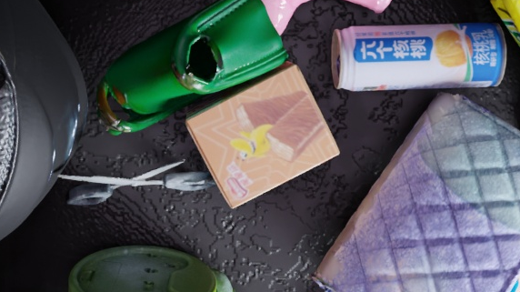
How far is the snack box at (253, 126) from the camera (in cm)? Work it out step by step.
Endpoints: (205, 165), (319, 107)
True span ≈ 10.2 cm
Span in the image = √((319 - 205)² + (165 - 107)²) = 128 px
Focal length ≈ 830 px
Depth = focal length · true span / span in the image = 830 · 10.2 / 128 = 66.1 cm
